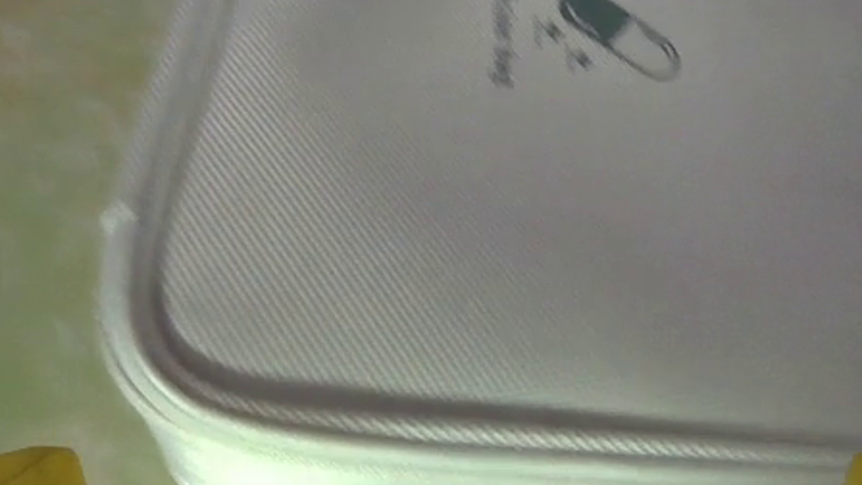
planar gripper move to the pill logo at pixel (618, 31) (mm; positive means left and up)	-45, 8
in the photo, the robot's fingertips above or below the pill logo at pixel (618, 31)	below
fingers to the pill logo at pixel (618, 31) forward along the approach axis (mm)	154
